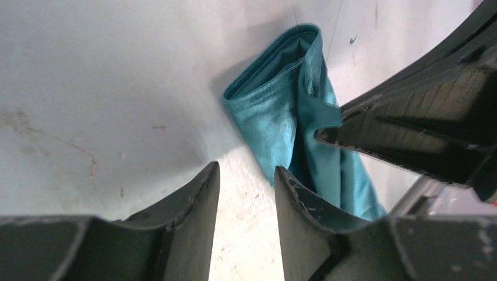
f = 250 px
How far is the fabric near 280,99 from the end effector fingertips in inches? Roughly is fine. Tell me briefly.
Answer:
2 in from the fingertips.
